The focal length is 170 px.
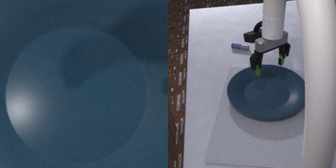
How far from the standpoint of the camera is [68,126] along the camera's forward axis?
169 mm

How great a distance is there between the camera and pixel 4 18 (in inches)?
5.57

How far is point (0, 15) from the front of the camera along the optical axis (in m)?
0.140

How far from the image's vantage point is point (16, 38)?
5.91 inches

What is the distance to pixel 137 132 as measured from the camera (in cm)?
17.5

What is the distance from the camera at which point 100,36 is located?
0.521 ft
